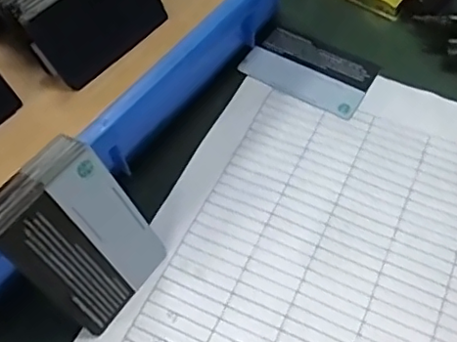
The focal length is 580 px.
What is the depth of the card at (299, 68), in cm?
39.6
